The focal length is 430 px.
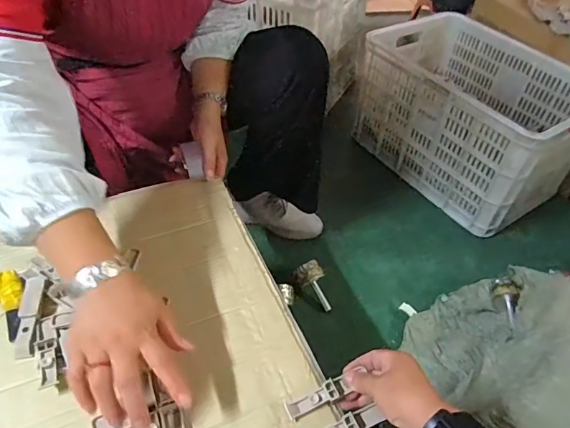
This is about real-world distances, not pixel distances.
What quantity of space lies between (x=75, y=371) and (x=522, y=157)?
85.2 centimetres

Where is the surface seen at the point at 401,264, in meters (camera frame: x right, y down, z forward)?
(0.272, 0.118, 0.986)

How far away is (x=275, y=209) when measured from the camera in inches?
39.19

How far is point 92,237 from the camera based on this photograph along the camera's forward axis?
1.509 ft

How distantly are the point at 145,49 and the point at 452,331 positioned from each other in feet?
2.492

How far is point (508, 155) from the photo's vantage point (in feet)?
2.875

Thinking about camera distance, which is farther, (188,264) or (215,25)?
(215,25)

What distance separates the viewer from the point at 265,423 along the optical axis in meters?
0.453

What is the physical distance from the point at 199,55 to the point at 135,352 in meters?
0.527

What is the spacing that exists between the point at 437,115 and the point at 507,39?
1.166 feet

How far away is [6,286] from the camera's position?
55.2 centimetres

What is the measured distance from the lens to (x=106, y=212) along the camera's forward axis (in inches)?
26.02

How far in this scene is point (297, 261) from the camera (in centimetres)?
97.7

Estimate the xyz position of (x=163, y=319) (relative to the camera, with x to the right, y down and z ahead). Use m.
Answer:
(-0.127, 0.111, 0.454)

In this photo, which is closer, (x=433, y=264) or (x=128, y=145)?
(x=128, y=145)

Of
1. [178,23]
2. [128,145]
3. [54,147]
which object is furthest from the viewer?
[128,145]

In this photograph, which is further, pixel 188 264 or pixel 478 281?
pixel 478 281

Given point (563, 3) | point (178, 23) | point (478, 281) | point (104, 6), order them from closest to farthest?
1. point (104, 6)
2. point (178, 23)
3. point (478, 281)
4. point (563, 3)

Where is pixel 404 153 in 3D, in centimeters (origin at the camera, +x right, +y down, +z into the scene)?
(32.3, -16.3, 115.2)

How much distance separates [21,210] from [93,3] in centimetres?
32.0

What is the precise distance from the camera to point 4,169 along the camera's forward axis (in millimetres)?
433

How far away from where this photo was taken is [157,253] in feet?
2.009

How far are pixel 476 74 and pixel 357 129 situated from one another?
375 millimetres
